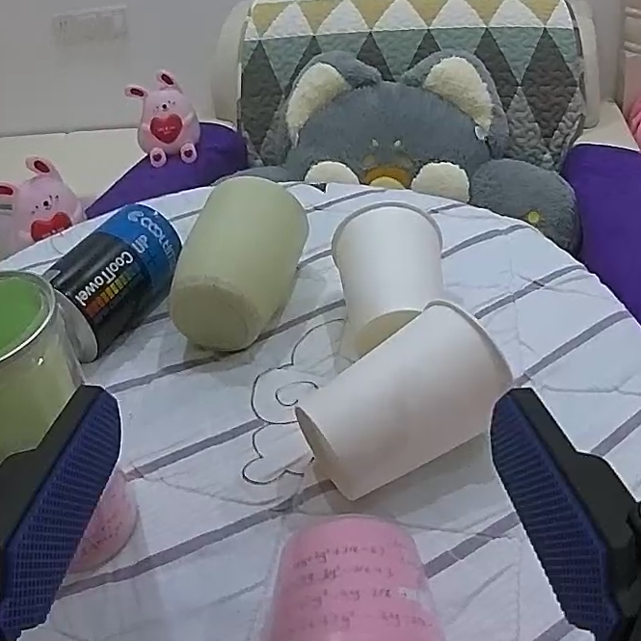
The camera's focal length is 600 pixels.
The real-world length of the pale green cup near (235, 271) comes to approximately 119 mm.
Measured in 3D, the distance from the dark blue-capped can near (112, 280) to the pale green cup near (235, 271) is 85 mm.
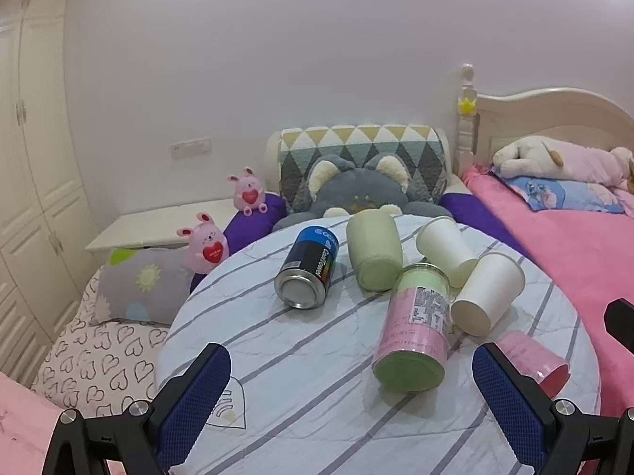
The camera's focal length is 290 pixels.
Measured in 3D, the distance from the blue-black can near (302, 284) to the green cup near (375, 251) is 100 mm.
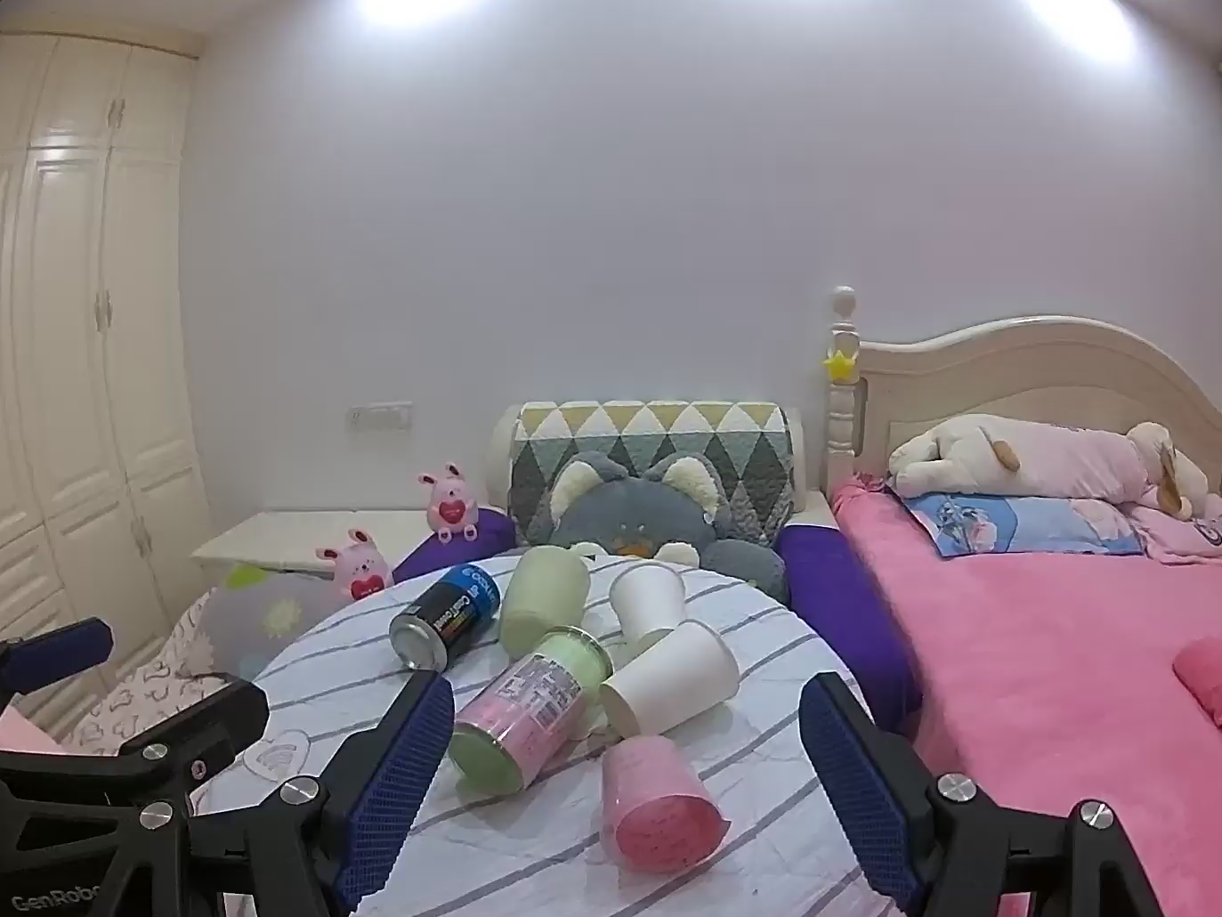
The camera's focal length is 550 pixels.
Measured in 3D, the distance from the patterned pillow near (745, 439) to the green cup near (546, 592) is 852 mm.
